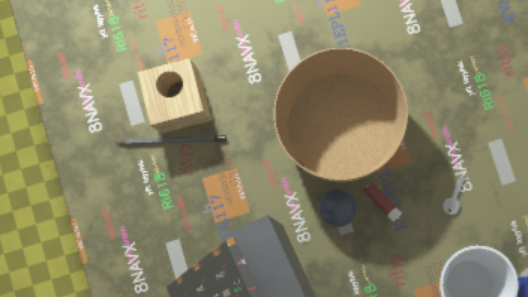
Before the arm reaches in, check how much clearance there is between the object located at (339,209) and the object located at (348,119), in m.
0.008 meters
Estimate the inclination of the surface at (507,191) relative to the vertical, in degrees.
90 deg
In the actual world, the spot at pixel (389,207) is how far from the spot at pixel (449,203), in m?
0.070 meters
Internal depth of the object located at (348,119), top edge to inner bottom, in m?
0.076 meters
